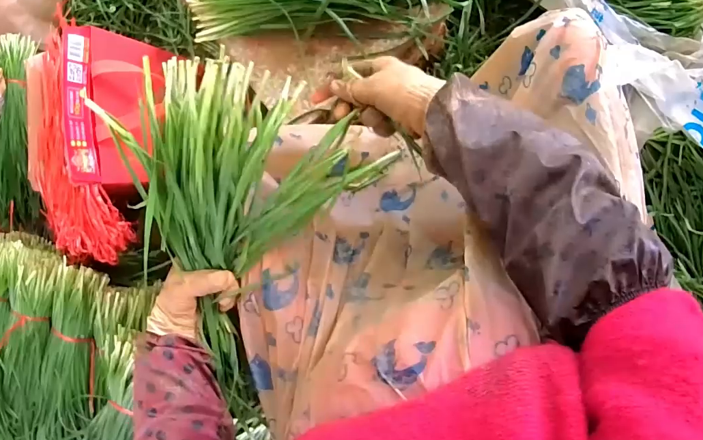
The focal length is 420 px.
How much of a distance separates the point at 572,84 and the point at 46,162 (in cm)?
76.6

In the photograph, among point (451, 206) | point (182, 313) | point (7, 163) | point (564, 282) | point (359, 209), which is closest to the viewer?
point (564, 282)

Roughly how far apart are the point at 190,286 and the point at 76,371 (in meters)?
0.349

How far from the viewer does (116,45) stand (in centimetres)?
61.4

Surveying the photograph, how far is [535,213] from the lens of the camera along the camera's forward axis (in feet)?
0.975

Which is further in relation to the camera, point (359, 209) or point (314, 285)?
point (359, 209)

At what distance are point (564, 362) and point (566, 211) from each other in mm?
100

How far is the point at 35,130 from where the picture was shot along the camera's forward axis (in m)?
0.541

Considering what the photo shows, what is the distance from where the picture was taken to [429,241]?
18.75 inches

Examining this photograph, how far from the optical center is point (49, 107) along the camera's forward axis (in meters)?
0.550

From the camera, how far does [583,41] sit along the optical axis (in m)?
0.378

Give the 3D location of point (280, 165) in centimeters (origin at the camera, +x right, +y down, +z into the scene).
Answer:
(-8.4, -6.5, 49.2)

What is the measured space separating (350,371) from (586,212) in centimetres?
21.4

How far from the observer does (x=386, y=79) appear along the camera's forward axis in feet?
1.276

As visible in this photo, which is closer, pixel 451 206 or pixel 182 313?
pixel 182 313

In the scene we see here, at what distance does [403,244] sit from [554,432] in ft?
1.030

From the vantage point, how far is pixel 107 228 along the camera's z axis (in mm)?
566

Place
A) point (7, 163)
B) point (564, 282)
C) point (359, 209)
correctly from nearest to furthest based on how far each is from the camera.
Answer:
point (564, 282) → point (359, 209) → point (7, 163)

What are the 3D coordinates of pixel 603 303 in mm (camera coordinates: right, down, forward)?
(169, 56, 236)

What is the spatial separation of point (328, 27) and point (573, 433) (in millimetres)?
589

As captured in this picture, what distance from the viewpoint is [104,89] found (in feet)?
1.855

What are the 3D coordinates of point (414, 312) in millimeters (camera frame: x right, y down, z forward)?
(53, 75, 336)
